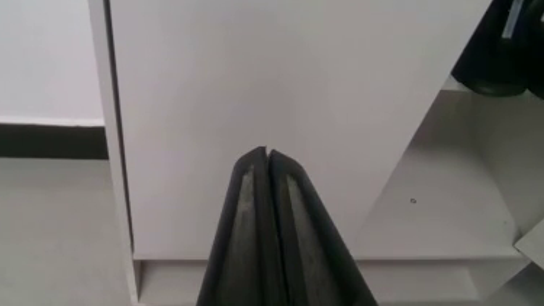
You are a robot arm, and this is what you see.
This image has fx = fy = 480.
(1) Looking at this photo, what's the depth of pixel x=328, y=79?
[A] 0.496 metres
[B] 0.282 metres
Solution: B
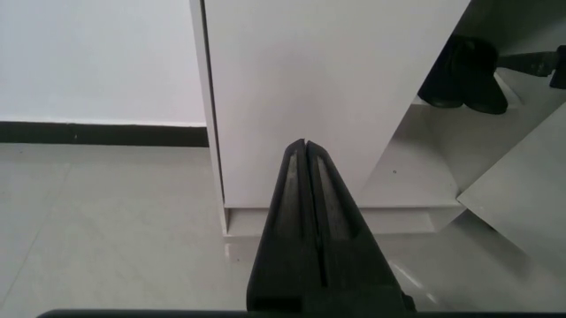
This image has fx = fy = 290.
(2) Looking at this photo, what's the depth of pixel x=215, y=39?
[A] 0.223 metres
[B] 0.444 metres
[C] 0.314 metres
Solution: A
